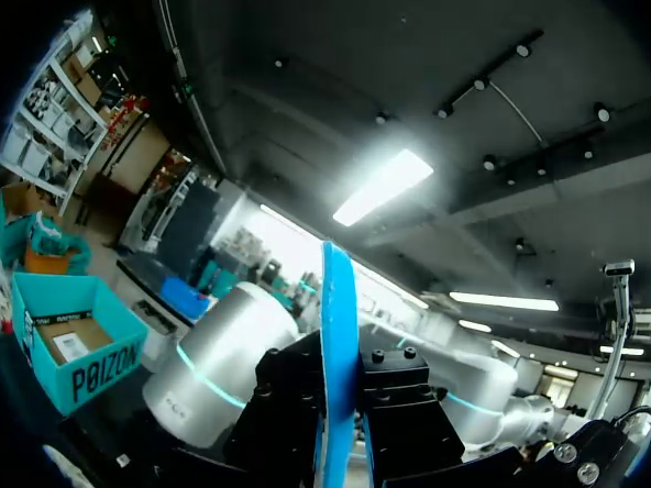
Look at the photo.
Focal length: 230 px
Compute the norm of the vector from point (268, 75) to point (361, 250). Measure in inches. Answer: 140.7 inches or so.
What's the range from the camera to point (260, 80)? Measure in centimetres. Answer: Its depth is about 236.1 centimetres.
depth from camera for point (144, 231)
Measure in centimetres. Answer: About 334.3 centimetres from the camera.
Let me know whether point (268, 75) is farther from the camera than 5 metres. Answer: No
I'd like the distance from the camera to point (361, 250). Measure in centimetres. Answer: Estimated at 467.1 centimetres.
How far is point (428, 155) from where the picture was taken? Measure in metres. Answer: Somewhere near 2.221 metres.
